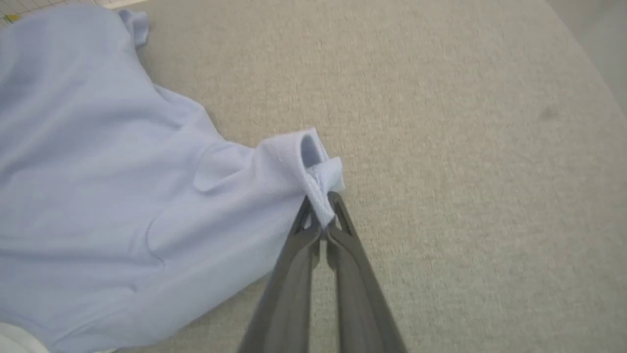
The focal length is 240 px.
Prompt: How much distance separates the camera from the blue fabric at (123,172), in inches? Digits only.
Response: 6.2

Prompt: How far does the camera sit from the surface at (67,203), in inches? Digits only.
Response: 6.0

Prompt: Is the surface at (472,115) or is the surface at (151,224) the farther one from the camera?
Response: surface at (472,115)

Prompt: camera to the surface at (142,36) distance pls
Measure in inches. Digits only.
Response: 9.4

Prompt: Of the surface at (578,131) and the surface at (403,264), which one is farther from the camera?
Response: surface at (578,131)

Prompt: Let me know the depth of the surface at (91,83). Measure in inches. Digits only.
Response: 6.6

